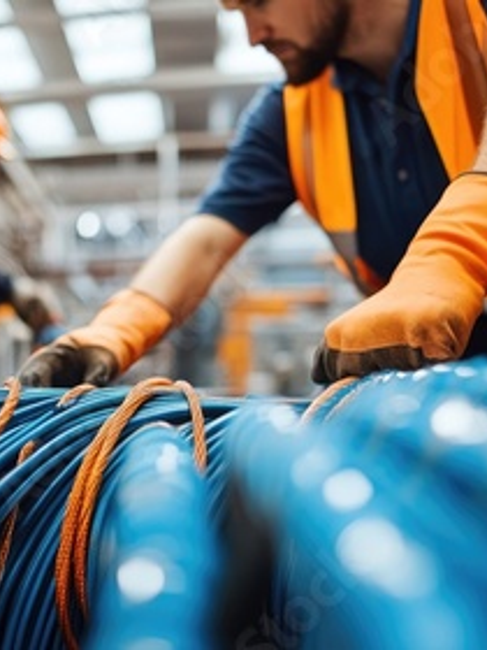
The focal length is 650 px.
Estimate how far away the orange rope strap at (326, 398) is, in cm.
62.6
